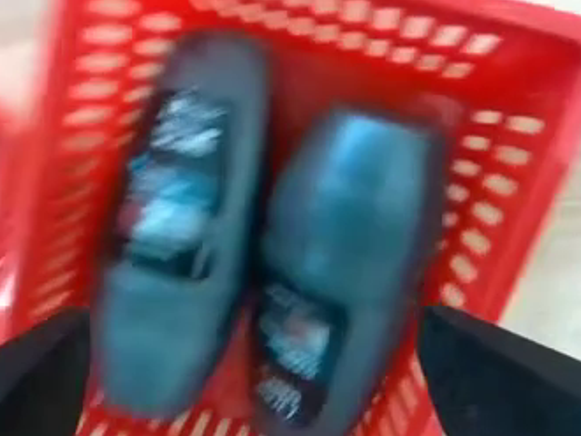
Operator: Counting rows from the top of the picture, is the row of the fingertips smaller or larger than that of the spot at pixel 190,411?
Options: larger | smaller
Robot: smaller
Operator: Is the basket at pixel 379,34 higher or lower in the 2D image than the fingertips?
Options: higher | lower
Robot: higher
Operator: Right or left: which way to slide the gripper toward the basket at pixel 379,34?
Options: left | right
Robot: right
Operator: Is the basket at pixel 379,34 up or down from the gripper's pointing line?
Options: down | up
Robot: up
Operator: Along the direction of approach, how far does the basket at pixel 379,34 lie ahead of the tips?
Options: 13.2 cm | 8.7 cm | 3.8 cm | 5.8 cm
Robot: 5.8 cm
